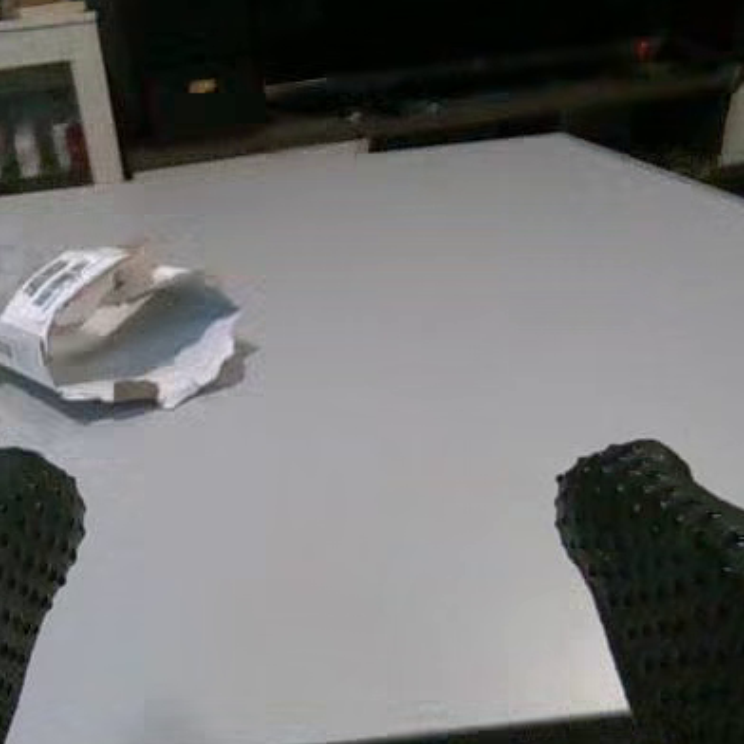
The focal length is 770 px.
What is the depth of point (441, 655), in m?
0.18
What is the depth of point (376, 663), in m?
0.18
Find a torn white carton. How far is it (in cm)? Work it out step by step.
Position in the image: (103, 327)
Edges: (0, 317), (233, 335)
Size in pixels = √((233 - 0)² + (335 - 317)²) = 234 px
True size ≈ 9.6 cm
Distance = focal length × true size / size in pixels = 770 × 9.6 / 234 = 31.6 cm
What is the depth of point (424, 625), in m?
0.19
